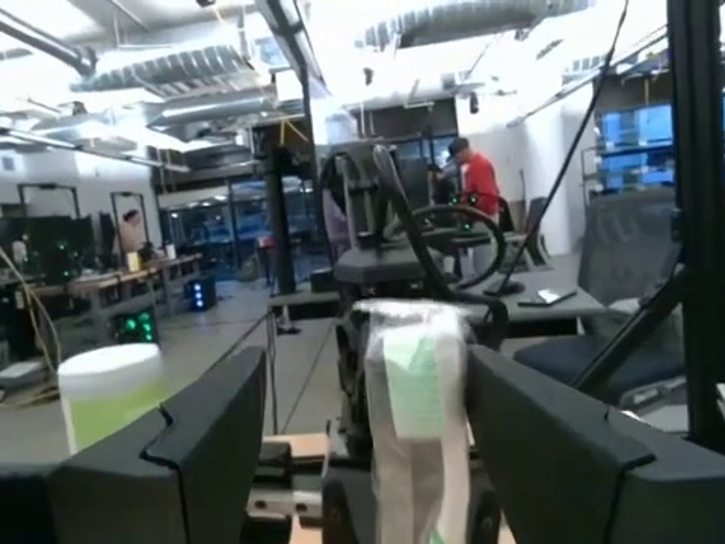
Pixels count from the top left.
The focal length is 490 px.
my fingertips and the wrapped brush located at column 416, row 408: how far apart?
Approximately 0.7in.
